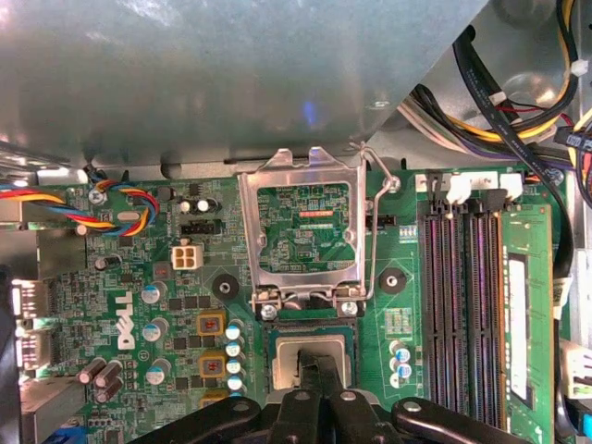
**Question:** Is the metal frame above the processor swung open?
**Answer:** Yes, the metal frame is flipped up away from the processor.

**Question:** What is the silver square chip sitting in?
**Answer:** The socket on the green board

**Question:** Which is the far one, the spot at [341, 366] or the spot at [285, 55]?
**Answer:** Looks like the spot at [341, 366].

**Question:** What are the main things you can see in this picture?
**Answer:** Circuit board, processor, metal bracket, memory slots, cables, black gripper

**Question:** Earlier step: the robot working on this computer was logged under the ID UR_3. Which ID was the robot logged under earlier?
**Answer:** UR_3

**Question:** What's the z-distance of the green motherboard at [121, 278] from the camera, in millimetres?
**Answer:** Close to 162 millimeters.

